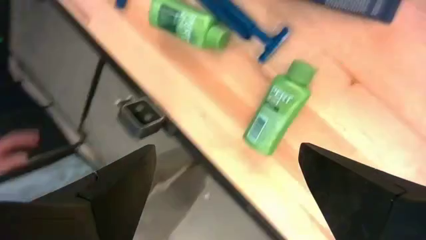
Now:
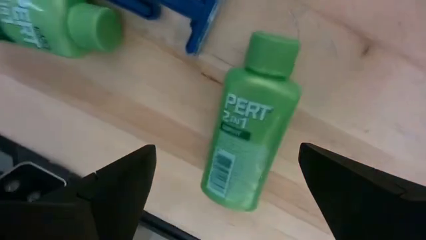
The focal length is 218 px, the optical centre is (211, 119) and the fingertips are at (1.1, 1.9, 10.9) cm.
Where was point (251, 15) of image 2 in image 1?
[296, 51]
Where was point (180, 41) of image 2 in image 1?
[256, 55]
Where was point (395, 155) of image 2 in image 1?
[359, 148]
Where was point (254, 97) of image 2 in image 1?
[286, 91]
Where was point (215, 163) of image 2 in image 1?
[255, 122]
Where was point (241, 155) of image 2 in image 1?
[271, 119]
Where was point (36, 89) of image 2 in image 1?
[167, 60]
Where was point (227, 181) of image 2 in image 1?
[258, 132]
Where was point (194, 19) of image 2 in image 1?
[267, 46]
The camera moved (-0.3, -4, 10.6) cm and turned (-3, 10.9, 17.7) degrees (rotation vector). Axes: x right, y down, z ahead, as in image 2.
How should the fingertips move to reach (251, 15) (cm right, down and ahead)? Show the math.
In image 1: (296, 51)
Lens distortion: small
With the camera's turn undone = (296, 51) rotated by (3, -10.9, -17.7) degrees = (228, 26)
Shift in x = 228 - 251 = -23 px
Pixels from centre = 228 - 211 = 17 px
Depth = (focal length * move right - pixels from centre * move ahead) / shift = (218 * (-0.3) - 17 * 10.6) / (-23) = (-65.4 - 180.2) / (-23) = -245.6 / (-23) = 10.7 cm
Right of the camera = (x - centre x) * depth / focal length = (251 - 211) * 10.7 / 218 = 2.0 cm
Down from the camera = (y - centre y) * depth / focal length = (15 - 119) * 10.7 / 218 = -5.1 cm
From the fingertips = (right, down, depth) - fingertips = (2.0, -5.1, 10.7) - (1.1, 1.9, 10.9) = (0.9, -7.0, -0.2) cm
Between the fingers? no
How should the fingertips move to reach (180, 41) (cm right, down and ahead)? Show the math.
In image 1: (256, 55)
Lens distortion: small
With the camera's turn undone = (256, 55) rotated by (3, -10.9, -17.7) degrees = (192, 39)
Shift in x = 192 - 180 = 12 px
Pixels from centre = 192 - 211 = -19 px
Depth = (focal length * move right - pixels from centre * move ahead) / shift = (218 * (-0.3) - (-19) * 10.6) / 12 = (-65.4 - (-201.4)) / 12 = 136 / 12 = 11.3 cm
Right of the camera = (x - centre x) * depth / focal length = (180 - 211) * 11.3 / 218 = -1.6 cm
Down from the camera = (y - centre y) * depth / focal length = (41 - 119) * 11.3 / 218 = -4.0 cm
From the fingertips = (right, down, depth) - fingertips = (-1.6, -4.0, 11.3) - (1.1, 1.9, 10.9) = (-2.7, -5.9, 0.4) cm
Between the fingers? no
